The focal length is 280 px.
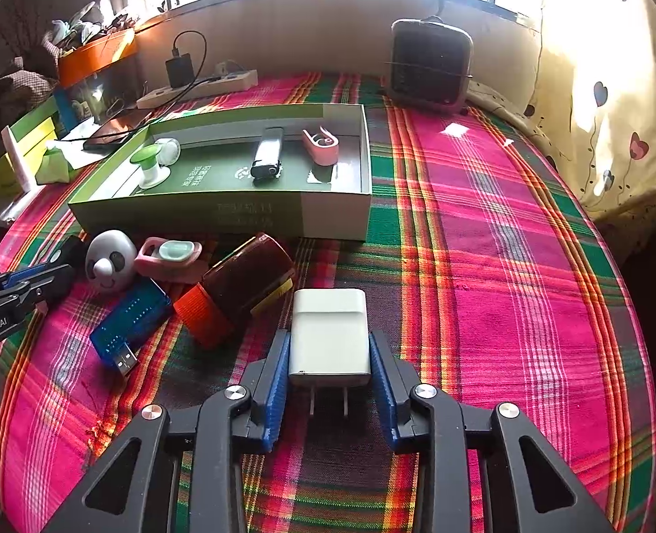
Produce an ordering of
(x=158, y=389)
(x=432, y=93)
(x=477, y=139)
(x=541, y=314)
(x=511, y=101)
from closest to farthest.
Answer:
1. (x=158, y=389)
2. (x=541, y=314)
3. (x=477, y=139)
4. (x=432, y=93)
5. (x=511, y=101)

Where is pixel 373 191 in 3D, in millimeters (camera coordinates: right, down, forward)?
(34, -57, 205)

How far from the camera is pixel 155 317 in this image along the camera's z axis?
12.8cm

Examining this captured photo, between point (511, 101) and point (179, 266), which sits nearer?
point (179, 266)

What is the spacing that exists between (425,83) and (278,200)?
0.994 feet

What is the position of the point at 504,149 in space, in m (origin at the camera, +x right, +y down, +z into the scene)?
(0.218, -0.145, 0.275)

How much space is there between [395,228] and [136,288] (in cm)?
16.3

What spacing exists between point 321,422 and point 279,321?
5.5cm

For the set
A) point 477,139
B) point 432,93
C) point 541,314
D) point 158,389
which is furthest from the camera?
point 432,93

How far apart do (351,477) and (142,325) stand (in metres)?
0.125

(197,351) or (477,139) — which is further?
(477,139)

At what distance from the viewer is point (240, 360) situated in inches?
4.87

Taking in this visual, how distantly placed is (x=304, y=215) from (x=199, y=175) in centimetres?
13.0

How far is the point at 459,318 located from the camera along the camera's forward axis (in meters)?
0.136

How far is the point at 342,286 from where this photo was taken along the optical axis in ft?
0.493

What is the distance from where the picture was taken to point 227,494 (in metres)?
0.042

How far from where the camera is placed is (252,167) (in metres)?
0.209

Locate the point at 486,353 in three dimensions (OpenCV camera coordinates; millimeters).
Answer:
(81, 44, 123)

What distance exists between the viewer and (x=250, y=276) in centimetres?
12.2

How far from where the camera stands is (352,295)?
123 millimetres

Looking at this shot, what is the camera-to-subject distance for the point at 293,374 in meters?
0.103

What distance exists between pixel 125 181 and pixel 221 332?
230 mm

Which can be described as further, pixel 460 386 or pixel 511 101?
pixel 511 101
